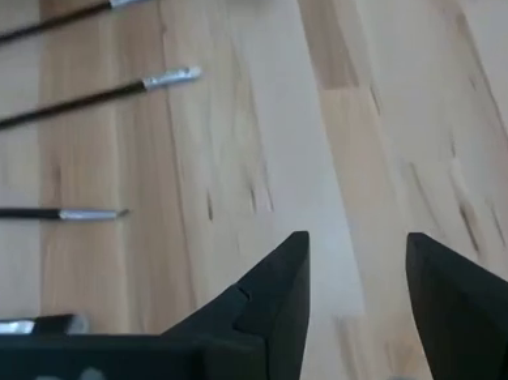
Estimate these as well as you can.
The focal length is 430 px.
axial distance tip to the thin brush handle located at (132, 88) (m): 0.170
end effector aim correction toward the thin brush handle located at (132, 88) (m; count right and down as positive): -0.127, -0.013
